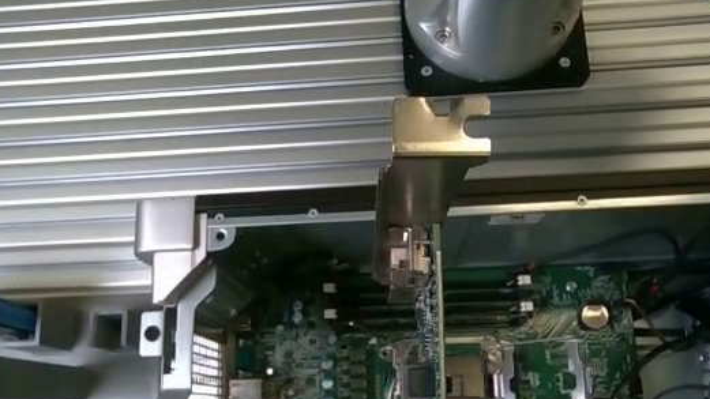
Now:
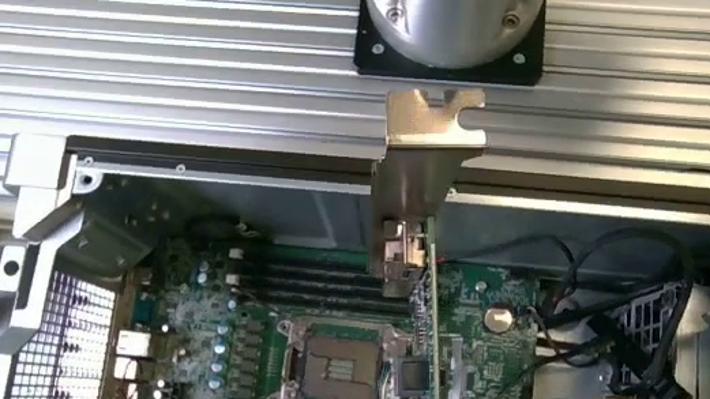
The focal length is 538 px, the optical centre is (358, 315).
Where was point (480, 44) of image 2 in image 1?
[529, 54]
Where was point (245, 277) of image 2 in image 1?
[341, 309]
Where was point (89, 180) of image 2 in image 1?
[222, 236]
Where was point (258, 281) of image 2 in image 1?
[353, 311]
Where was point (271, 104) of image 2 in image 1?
[330, 138]
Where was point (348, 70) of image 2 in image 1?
[399, 95]
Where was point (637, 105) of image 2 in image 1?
[685, 91]
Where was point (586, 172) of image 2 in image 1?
[648, 162]
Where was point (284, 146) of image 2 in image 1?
[349, 177]
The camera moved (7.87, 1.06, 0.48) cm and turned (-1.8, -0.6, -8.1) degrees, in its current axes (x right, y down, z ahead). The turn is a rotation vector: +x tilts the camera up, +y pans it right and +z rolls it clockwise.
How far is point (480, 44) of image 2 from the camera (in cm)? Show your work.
Match in image 1: (529, 54)
Lens distortion: small
Corrected for the turn = (529, 54) rotated by (1.8, 0.6, 8.1) degrees = (575, 60)
Disparity in x = 575 − 480 = 95 px
Pixels from centre = 575 − 358 = 217 px
Depth = (focal length × move right − pixels from centre × move ahead) / disparity = (538 × 7.87 − 217 × 0.48) / 95 = (4234.06 − 104.16) / 95 = 4129.9 / 95 = 43.5 cm
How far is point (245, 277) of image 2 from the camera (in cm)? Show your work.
Match in image 1: (341, 309)
Lens distortion: small
Corrected for the turn = (341, 309) rotated by (1.8, 0.6, 8.1) degrees = (349, 290)
Disparity in x = 349 − 245 = 104 px
Pixels from centre = 349 − 358 = -9 px
Depth = (focal length × move right − pixels from centre × move ahead) / disparity = (538 × 7.87 − (-9) × 0.48) / 104 = (4234.06 − (-4.32)) / 104 = 4238.38 / 104 = 40.8 cm
